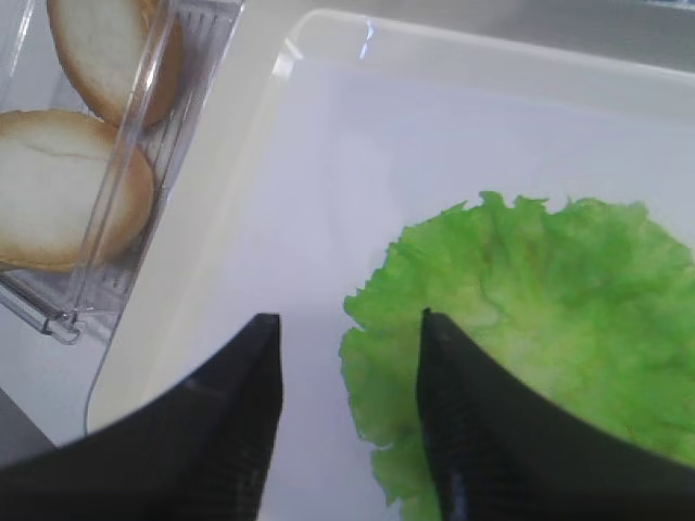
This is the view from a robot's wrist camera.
camera-to-spot at <96, 160> distance	276 mm
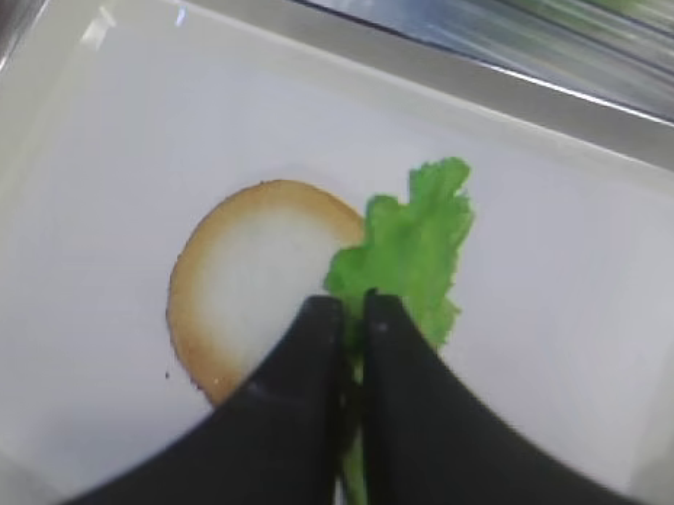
camera-to-spot at <552, 481> distance	65 mm
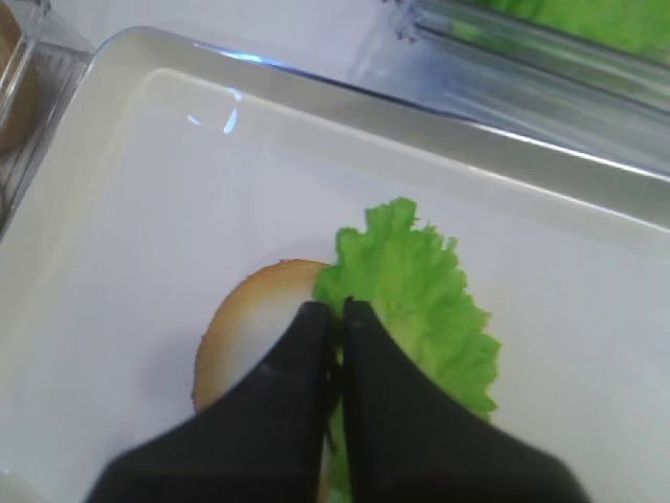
camera-to-spot at <609, 345> distance	187 mm
